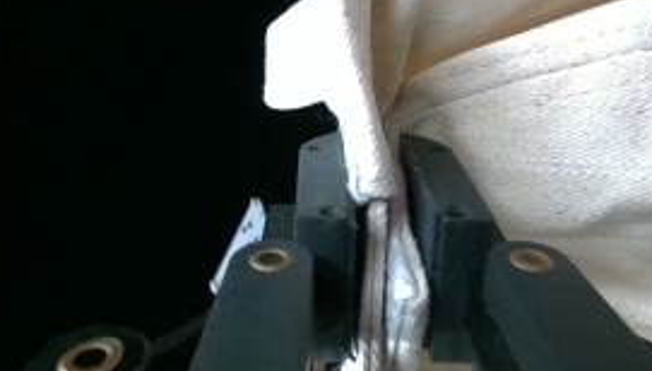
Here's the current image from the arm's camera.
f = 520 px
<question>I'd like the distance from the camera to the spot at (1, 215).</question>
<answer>roughly 105.7 centimetres</answer>
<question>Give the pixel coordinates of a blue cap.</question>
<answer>This photo doesn't show any blue cap.</answer>
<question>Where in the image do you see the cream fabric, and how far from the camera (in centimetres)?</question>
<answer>(612, 73), 14.2 centimetres</answer>
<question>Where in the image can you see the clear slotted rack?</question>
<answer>I don't see the clear slotted rack anywhere in the frame.</answer>
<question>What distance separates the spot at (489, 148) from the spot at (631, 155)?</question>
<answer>roughly 3.8 centimetres</answer>
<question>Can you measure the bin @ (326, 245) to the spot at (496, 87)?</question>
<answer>I can't find the bin in this picture.</answer>
